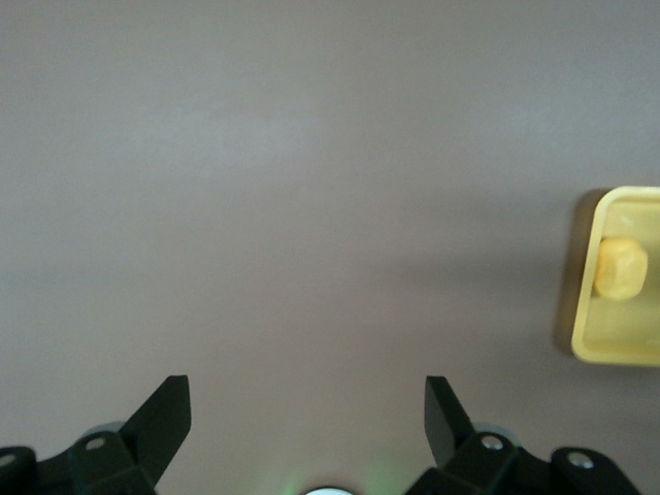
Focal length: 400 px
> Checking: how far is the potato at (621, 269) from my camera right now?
0.544m.
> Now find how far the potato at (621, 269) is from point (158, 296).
0.692m.
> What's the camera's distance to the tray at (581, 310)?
0.586m.
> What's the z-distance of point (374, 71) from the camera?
0.552m.
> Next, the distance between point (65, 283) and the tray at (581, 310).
0.815m.
